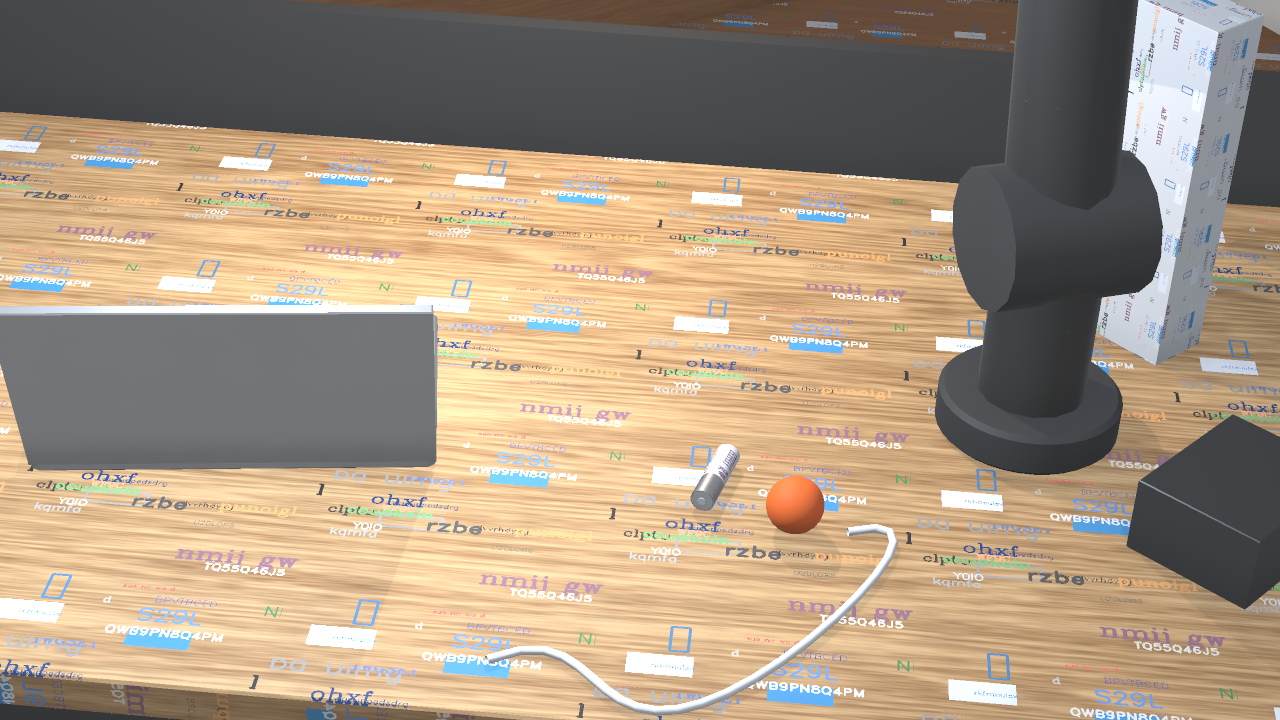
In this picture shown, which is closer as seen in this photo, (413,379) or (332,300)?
(413,379)

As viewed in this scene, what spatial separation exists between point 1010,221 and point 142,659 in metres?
0.682

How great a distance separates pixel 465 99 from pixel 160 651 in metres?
0.783

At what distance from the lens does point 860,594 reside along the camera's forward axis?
1640 millimetres

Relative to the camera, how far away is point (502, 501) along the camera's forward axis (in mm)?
1726

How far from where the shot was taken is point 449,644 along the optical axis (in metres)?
1.587

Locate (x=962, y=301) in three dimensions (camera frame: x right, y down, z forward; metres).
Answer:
(0.276, -0.050, 1.991)

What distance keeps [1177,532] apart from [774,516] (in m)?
0.289

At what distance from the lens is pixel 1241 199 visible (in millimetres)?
2180

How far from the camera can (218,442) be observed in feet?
5.635

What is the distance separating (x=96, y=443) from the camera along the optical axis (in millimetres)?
1711

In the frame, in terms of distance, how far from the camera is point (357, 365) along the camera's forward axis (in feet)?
5.404

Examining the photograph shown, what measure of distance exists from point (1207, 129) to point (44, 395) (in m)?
0.900

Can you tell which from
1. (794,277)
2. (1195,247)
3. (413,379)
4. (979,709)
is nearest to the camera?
(979,709)

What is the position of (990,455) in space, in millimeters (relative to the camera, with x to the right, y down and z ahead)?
(268, 73, 1778)

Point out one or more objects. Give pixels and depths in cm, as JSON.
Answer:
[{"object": "box", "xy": [1215, 512], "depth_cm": 164.5}]

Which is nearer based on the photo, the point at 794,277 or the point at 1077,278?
the point at 1077,278

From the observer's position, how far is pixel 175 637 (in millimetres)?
1582
